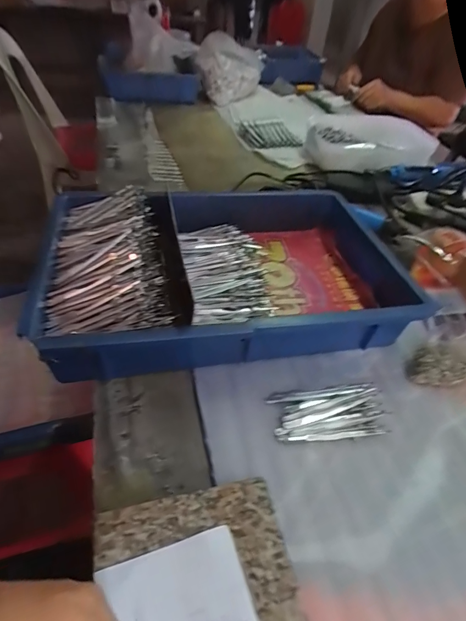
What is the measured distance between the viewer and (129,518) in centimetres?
26.4

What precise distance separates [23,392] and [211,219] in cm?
40.7

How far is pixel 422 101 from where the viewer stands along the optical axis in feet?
3.60

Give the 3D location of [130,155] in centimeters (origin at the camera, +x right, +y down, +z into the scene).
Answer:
(-22.6, -34.1, 78.9)

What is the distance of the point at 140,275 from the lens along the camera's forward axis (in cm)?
36.7

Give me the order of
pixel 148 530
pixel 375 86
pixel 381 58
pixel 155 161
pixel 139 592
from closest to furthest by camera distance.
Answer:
pixel 139 592
pixel 148 530
pixel 155 161
pixel 375 86
pixel 381 58

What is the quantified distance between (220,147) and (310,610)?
88.3 centimetres

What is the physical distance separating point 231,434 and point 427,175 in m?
0.70

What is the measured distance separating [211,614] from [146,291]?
264 mm

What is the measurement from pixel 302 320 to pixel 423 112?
3.728ft

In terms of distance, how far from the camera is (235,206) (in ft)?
1.94

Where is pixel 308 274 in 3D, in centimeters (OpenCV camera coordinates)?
(11.3, -5.4, 54.2)

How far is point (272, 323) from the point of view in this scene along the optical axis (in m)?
0.35

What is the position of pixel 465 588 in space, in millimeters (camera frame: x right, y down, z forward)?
(180, 216, 277)

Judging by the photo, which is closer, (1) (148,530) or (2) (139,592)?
(2) (139,592)

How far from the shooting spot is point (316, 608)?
255mm

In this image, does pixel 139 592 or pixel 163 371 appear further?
pixel 163 371

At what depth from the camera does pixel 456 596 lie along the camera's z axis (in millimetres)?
273

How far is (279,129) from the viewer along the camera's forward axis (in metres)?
0.93

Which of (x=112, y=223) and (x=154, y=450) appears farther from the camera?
(x=112, y=223)

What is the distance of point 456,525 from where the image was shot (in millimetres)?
309

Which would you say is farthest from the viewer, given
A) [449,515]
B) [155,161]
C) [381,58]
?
[381,58]

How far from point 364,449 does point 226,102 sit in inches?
43.62
